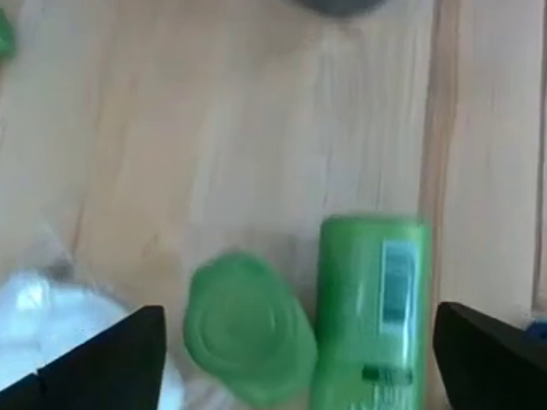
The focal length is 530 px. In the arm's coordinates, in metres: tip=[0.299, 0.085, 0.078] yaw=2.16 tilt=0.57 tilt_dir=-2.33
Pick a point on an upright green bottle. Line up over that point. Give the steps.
Upright green bottle: at (247, 326)
Where the gripper would land: (313, 332)
Gap right in the picture ≈ -0.012 m
Gap up in the picture ≈ 0.001 m
Picture right, in the arm's axes = (cos(yaw), sin(yaw)) = (cos(2.16), sin(2.16)) = (-0.556, 0.831)
Picture up, in the arm's axes = (-sin(yaw), cos(yaw)) = (-0.831, -0.556)
Move = gap right × picture right + gap up × picture up = -0.012 × (-0.556, 0.831) + 0.001 × (-0.831, -0.556) = (0.006, -0.011) m
Goal = tip + move = (0.299, 0.085) + (0.006, -0.011) = (0.305, 0.074) m
Distance to move = √(0.006² + (-0.011)²) = 0.013 m
Lined up before moving (within 0.02 m)? 0.013 < 0.02, so yes
